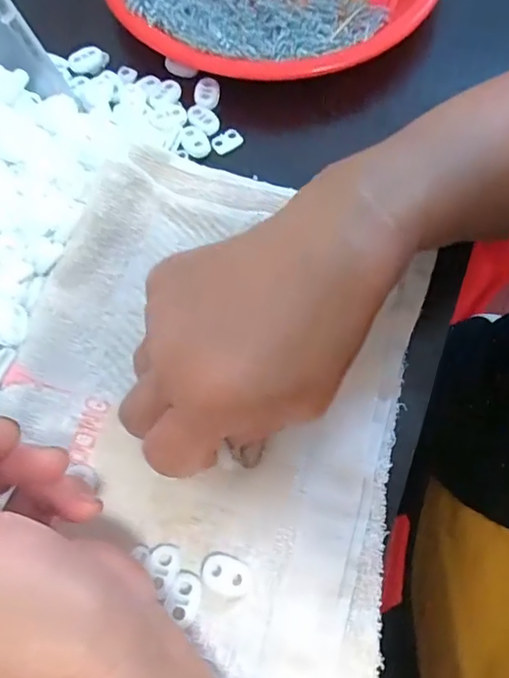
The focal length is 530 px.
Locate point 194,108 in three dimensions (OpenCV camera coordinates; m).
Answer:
(-0.035, -0.142, 0.343)

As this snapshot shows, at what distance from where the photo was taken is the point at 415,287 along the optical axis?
275 mm

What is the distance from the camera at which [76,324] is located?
0.961 ft

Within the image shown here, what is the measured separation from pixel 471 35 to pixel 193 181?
354 millimetres

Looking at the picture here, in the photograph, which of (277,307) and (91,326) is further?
(91,326)

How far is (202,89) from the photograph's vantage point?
13.74 inches

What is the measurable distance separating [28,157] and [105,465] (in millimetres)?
172

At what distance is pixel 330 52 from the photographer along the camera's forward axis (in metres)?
0.337

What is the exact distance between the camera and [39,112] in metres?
0.320

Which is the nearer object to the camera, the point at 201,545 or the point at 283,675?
the point at 283,675

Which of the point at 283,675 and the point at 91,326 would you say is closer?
the point at 283,675

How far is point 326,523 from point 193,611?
69 mm

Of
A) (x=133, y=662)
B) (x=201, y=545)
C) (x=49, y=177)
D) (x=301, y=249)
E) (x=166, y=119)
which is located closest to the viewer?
(x=133, y=662)

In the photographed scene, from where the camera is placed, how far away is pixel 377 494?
9.56 inches

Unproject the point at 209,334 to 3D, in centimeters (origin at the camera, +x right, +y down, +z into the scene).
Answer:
(-1.4, -0.1, 18.2)

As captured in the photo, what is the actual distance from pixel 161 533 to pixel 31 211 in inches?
7.03

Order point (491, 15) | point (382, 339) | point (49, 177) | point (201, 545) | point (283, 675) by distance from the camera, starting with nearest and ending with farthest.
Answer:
1. point (283, 675)
2. point (201, 545)
3. point (382, 339)
4. point (49, 177)
5. point (491, 15)

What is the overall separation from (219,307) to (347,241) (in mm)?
53

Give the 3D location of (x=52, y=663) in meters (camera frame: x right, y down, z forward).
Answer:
(-0.056, 0.091, 0.152)

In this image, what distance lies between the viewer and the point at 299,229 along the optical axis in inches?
7.92

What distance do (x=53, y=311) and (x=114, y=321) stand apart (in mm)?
30

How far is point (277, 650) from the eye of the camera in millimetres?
223

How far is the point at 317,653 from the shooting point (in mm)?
222
